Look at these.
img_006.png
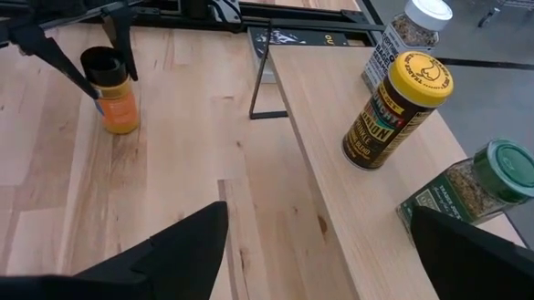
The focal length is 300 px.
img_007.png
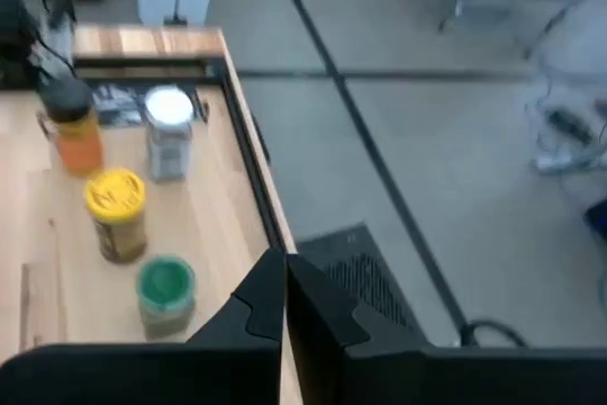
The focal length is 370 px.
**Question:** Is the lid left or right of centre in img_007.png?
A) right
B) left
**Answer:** B)

